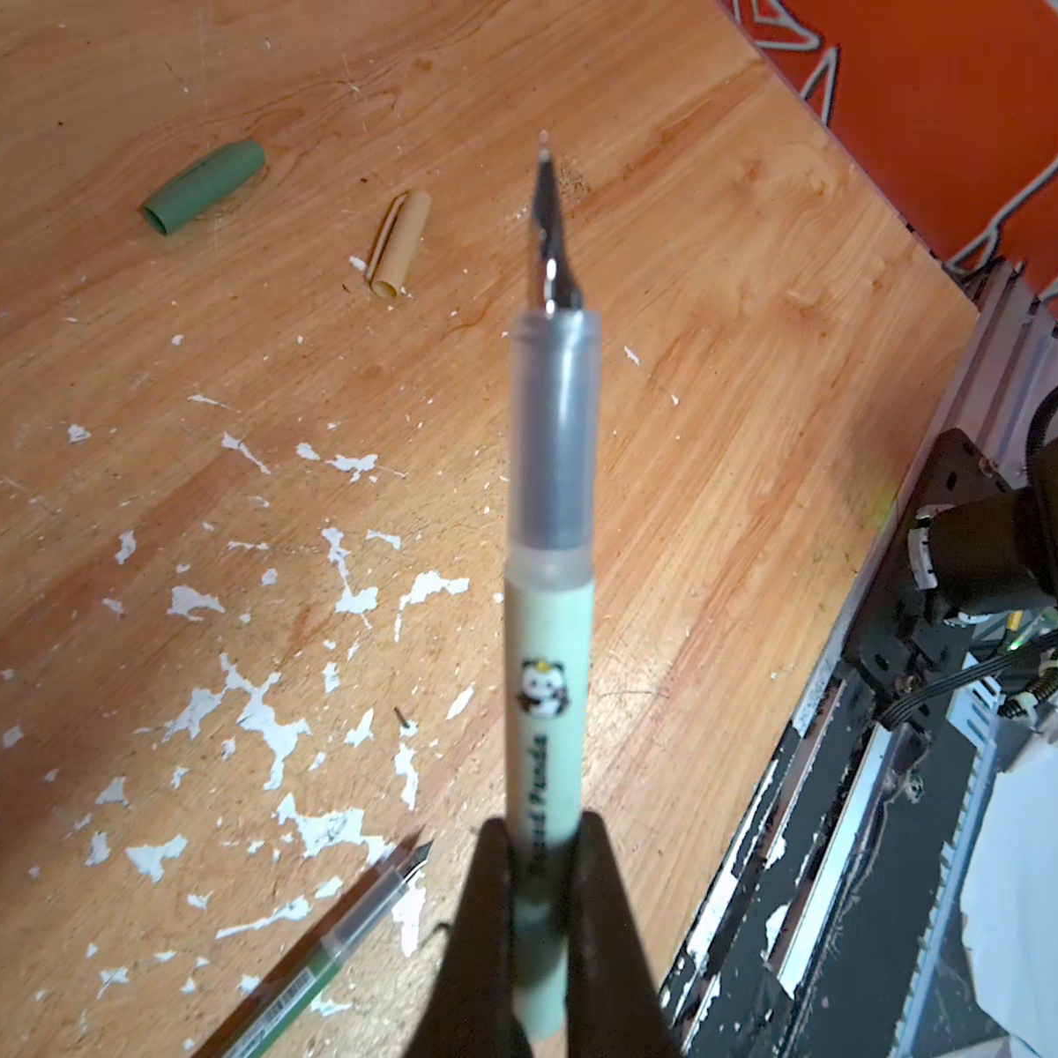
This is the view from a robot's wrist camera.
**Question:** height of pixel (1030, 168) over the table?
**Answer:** ~46 mm

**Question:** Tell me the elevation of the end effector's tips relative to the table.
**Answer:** ~155 mm

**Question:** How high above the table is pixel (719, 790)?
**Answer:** ~0 mm

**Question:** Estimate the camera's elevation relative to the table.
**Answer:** ~253 mm

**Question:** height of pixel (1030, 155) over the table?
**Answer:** ~51 mm

